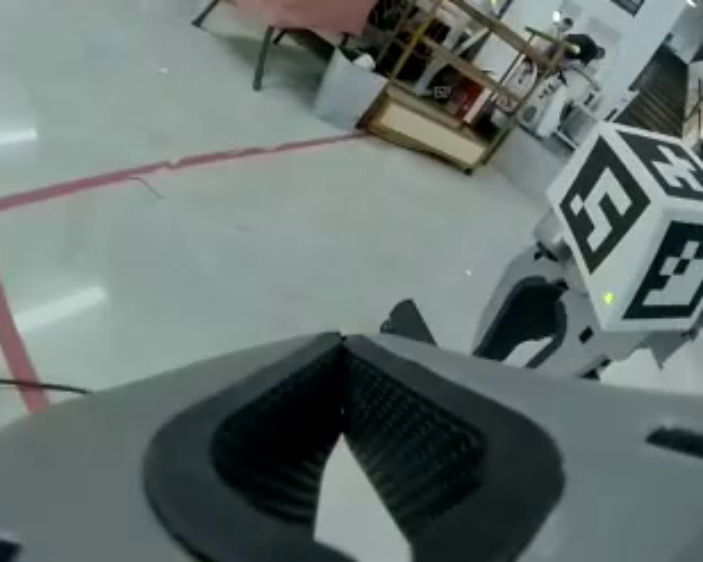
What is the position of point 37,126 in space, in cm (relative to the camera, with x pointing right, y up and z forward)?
(-67.9, 28.0, 52.4)

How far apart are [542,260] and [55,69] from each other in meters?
1.148

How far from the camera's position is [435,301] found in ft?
2.905

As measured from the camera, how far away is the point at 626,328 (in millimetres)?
147

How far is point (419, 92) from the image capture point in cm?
159.1

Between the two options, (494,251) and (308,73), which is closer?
(494,251)

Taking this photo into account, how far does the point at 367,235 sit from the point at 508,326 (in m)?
0.665

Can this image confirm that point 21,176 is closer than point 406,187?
Yes

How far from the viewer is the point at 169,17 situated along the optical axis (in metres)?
1.156

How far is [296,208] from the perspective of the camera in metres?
0.829

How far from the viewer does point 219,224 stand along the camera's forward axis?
0.671 metres

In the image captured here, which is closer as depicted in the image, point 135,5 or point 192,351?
point 192,351

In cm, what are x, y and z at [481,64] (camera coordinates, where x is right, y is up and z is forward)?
(79.6, 123.0, 168.5)

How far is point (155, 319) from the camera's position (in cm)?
49.8

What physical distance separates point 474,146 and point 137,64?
148.2cm

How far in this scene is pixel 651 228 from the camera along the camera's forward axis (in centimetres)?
11.9

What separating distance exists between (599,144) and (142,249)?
0.632 meters

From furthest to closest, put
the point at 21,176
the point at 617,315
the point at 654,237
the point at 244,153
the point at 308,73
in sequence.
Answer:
1. the point at 308,73
2. the point at 244,153
3. the point at 21,176
4. the point at 617,315
5. the point at 654,237

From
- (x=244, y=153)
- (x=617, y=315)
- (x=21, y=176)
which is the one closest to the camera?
(x=617, y=315)

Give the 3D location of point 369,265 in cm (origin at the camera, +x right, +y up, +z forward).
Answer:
(4.4, 3.7, 83.9)

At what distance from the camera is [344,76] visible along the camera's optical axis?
1.114 metres

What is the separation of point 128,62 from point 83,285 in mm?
830

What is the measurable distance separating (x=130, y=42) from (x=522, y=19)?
6.575 ft
